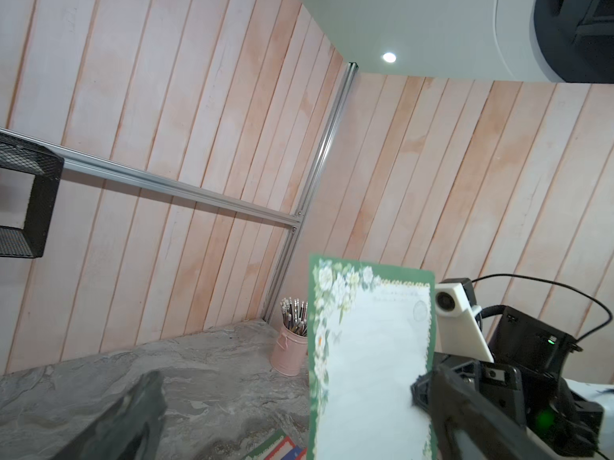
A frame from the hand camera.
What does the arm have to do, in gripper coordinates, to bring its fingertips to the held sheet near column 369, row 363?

5.5 cm right / 9.0 cm down / 7.5 cm forward.

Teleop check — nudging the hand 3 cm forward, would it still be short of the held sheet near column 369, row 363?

Yes.

